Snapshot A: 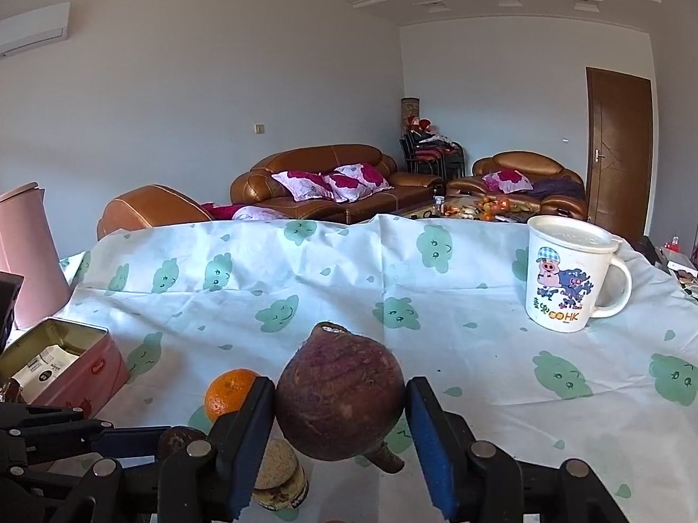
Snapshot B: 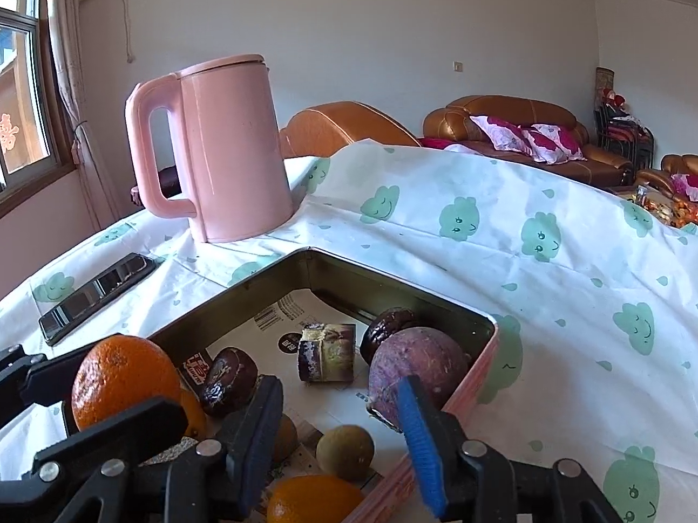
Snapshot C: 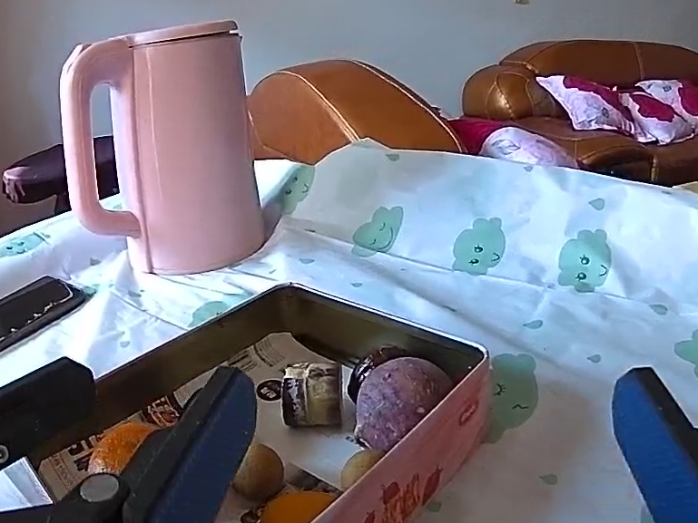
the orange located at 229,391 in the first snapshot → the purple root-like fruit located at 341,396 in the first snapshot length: 4.7 in.
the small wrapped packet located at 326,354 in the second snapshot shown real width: 1.2 in.
